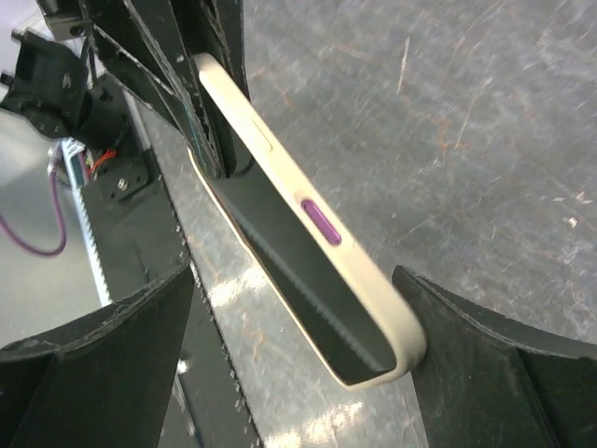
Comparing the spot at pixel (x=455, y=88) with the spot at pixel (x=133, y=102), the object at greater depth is the spot at pixel (x=133, y=102).
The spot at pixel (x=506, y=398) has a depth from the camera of 69 millimetres.
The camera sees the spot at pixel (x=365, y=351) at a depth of 128 millimetres.
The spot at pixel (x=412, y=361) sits 111 millimetres from the camera.
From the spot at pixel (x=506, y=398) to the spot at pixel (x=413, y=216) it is 307 millimetres.
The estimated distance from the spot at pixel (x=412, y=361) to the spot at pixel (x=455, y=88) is 353 millimetres.
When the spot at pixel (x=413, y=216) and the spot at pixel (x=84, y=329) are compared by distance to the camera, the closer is the spot at pixel (x=84, y=329).
